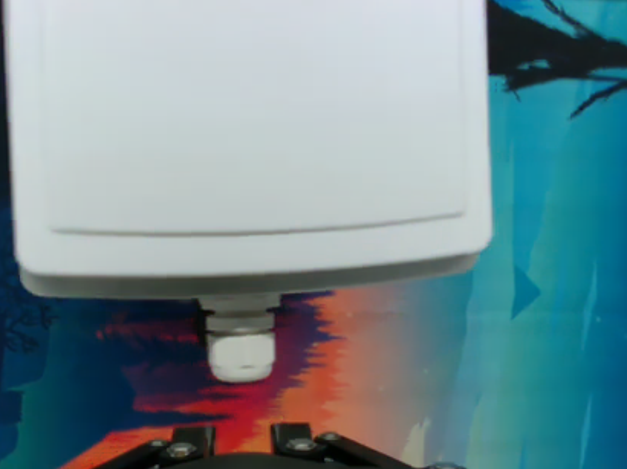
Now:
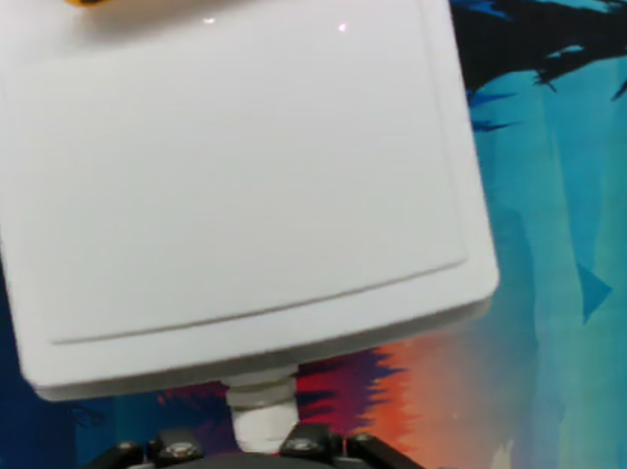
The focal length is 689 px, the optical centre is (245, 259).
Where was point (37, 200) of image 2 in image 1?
[57, 79]
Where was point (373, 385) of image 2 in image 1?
[312, 349]
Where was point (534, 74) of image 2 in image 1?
[503, 80]
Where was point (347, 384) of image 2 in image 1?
[287, 346]
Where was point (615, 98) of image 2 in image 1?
[571, 117]
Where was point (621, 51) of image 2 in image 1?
[582, 75]
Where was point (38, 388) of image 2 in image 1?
[28, 276]
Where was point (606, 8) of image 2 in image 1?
[574, 33]
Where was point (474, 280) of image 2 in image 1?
[468, 233]
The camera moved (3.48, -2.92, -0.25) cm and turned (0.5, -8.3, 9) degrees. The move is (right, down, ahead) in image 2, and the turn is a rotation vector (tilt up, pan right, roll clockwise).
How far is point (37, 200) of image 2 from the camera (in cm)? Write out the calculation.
Match in image 1: (57, 79)
Lens distortion: small
With the camera's turn undone = (57, 79) rotated by (-0.5, 8.3, -9) degrees = (137, 114)
Shift in x = 137 - 37 = 100 px
Pixels from centre = 137 - 245 = -108 px
Depth = (focal length * move right - pixels from centre * move ahead) / shift = (689 * 3.48 - (-108) * (-0.25)) / 100 = (2397.72 - 27) / 100 = 2370.72 / 100 = 23.7 cm
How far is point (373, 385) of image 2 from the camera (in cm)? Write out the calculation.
Match in image 1: (312, 349)
Lens distortion: small
With the camera's turn undone = (312, 349) rotated by (-0.5, 8.3, -9) degrees = (429, 338)
Shift in x = 429 - 373 = 56 px
Pixels from centre = 429 - 245 = 184 px
Depth = (focal length * move right - pixels from centre * move ahead) / shift = (689 * 3.48 - 184 * (-0.25)) / 56 = (2397.72 - (-46)) / 56 = 2443.72 / 56 = 43.6 cm
